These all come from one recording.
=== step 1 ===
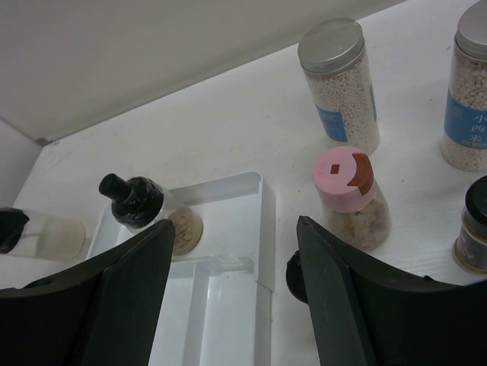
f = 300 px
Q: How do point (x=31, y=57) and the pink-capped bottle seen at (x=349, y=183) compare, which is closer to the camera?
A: the pink-capped bottle seen at (x=349, y=183)
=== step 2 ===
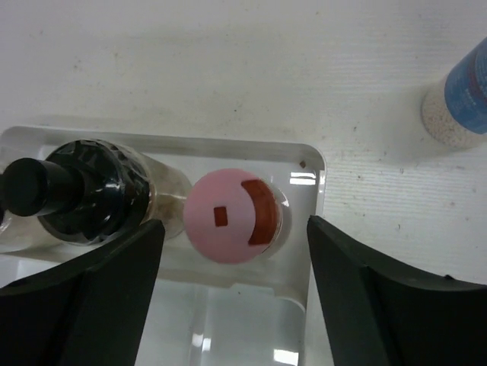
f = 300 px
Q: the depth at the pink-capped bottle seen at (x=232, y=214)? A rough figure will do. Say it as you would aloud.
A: fourteen centimetres
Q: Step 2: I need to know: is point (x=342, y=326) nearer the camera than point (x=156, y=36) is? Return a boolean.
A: true
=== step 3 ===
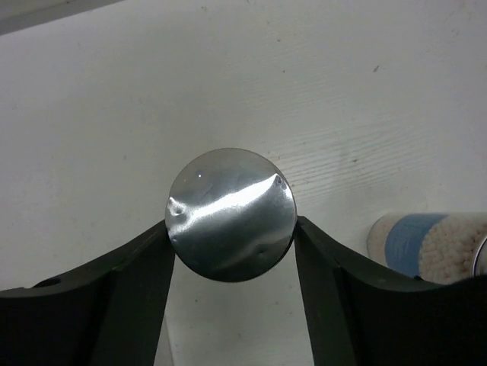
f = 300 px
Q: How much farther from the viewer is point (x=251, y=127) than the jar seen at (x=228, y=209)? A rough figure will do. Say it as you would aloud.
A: sixteen centimetres
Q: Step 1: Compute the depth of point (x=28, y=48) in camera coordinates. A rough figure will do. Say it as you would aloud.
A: sixty-one centimetres
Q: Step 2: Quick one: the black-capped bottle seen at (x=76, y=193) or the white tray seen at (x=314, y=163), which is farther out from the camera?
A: the white tray
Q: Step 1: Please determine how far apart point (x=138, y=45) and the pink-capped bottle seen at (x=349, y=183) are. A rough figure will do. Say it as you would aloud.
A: fifty-three centimetres
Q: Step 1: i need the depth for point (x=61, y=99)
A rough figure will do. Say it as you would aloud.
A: seventy-two centimetres
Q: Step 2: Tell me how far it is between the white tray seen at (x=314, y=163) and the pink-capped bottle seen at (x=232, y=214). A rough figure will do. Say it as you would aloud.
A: eleven centimetres
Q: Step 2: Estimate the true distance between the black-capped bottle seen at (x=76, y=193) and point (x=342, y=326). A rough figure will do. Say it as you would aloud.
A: thirteen centimetres
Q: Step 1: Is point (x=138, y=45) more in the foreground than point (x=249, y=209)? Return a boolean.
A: false
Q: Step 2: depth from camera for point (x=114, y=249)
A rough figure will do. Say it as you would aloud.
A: ten centimetres
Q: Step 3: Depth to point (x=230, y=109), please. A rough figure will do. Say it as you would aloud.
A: twenty-nine centimetres
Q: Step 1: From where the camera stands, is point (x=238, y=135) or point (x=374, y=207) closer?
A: point (x=374, y=207)
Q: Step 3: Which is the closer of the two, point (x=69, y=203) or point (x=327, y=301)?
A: point (x=327, y=301)
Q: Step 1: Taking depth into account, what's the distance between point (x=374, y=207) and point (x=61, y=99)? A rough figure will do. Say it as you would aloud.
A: seventy-six centimetres
